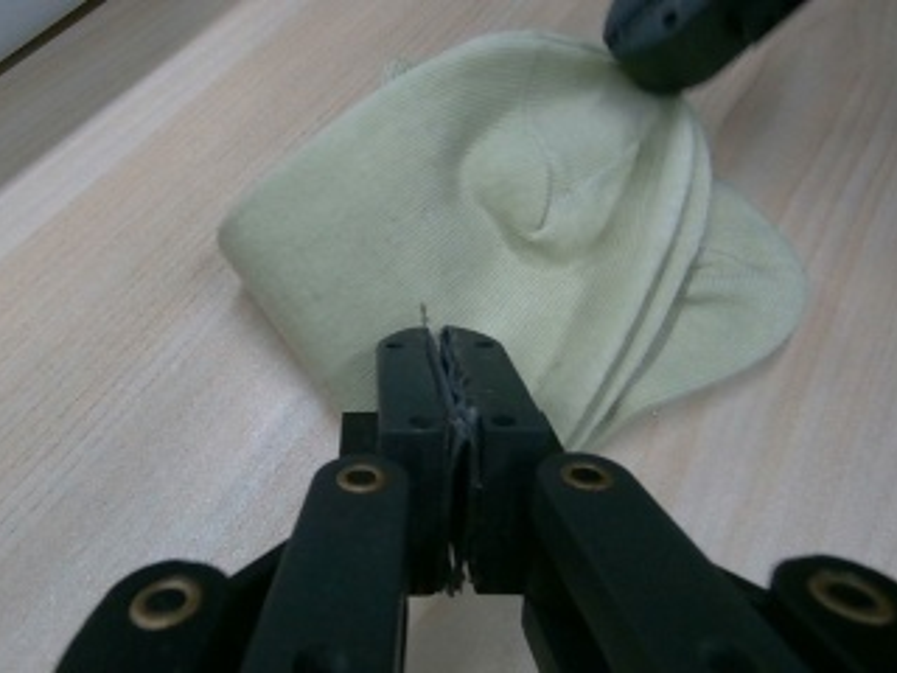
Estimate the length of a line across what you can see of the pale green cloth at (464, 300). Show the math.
Actual size ≈ 9.0 cm
Opposite edges: (334, 397), (700, 128)
Size in the image = √((700 − 334)² + (397 − 128)²) = 454 px
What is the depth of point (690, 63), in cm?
11.8
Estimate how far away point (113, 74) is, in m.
0.160
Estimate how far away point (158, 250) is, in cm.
13.5
